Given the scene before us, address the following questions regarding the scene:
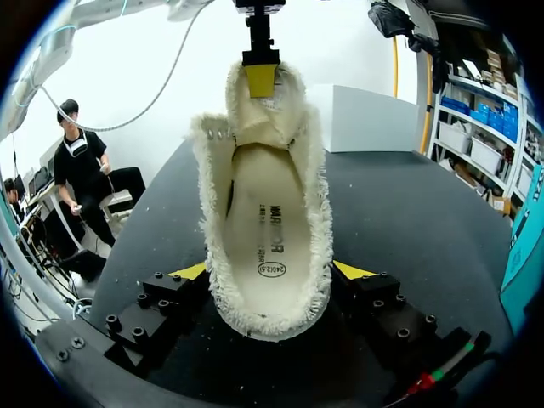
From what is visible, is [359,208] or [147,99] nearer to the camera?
[359,208]

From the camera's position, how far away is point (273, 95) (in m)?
0.131

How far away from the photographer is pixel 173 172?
30.6 centimetres

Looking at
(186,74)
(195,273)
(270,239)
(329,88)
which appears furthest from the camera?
(186,74)

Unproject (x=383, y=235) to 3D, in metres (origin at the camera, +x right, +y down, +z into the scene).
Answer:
(0.111, 0.034, 0.154)

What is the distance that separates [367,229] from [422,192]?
0.529ft

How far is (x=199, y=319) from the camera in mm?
97

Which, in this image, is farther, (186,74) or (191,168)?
(186,74)

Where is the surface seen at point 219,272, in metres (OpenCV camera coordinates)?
(-0.028, 0.037, 0.087)

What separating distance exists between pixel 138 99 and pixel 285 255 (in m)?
1.675

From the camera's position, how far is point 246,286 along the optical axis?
98 mm

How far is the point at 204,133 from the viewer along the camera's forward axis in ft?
0.369

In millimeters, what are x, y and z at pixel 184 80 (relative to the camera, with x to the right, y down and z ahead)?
(-677, -935, 1024)

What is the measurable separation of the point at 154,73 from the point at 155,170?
899 mm

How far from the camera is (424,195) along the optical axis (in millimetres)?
207

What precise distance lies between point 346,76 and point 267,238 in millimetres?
1652

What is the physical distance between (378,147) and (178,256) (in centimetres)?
44.1

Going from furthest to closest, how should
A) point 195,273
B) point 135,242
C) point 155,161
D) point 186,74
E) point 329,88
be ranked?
point 155,161 → point 186,74 → point 329,88 → point 135,242 → point 195,273

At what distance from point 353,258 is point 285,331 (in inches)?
3.59

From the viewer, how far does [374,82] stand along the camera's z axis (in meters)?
1.204

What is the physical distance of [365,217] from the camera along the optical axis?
0.589 feet

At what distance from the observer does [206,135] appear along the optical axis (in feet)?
0.373

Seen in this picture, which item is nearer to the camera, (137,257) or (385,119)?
(137,257)
